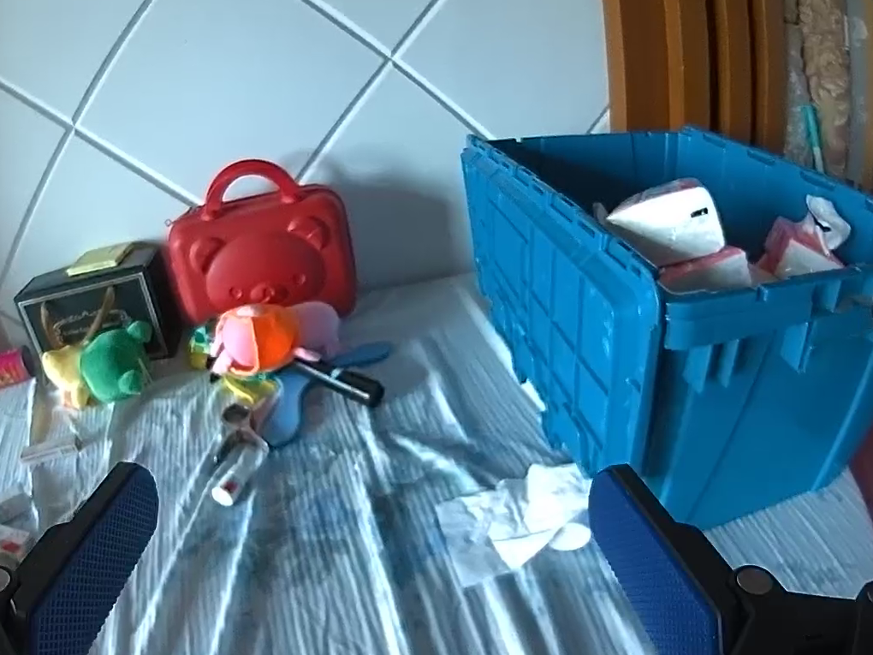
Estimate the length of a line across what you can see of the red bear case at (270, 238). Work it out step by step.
Real size ≈ 29.7 cm
Edges: (165, 244), (351, 235)
Size in the image = sqrt((351 - 165)^2 + (244 - 235)^2) = 186 px
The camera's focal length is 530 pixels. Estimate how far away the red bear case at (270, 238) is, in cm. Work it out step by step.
Distance = focal length * real size / size in the image = 530 * 29.7 / 186 = 84.6 cm
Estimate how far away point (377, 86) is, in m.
0.871
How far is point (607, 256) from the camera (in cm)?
31.9
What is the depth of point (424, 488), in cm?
54.6
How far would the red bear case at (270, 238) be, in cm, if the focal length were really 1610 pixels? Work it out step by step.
Distance = focal length * real size / size in the image = 1610 * 29.7 / 186 = 257.1 cm
